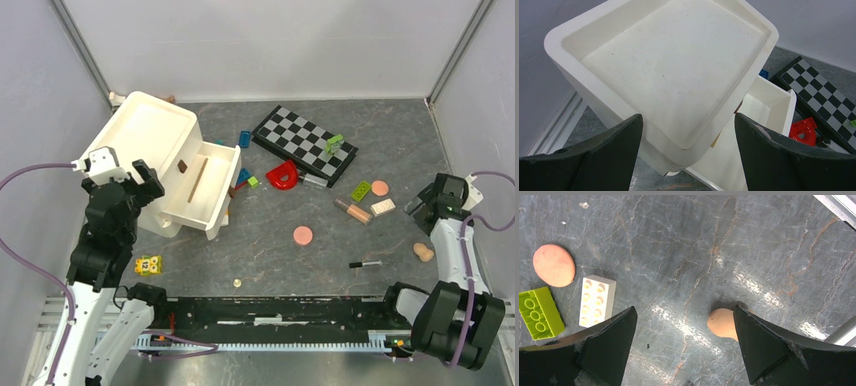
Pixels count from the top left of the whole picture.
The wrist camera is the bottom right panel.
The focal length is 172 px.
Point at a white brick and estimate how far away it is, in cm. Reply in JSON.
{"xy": [597, 300], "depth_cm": 19.9}
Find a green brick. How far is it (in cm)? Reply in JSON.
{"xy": [539, 312], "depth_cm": 21.3}
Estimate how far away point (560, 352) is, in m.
0.060
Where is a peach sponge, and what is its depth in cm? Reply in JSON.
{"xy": [722, 322], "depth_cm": 18.9}
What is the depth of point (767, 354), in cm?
8.8
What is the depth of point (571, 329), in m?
0.239
